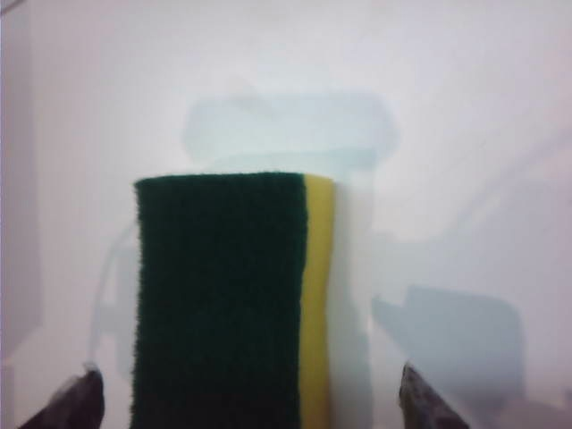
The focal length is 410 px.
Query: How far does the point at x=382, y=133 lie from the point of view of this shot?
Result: ~6.0 in
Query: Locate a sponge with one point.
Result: x=223, y=299
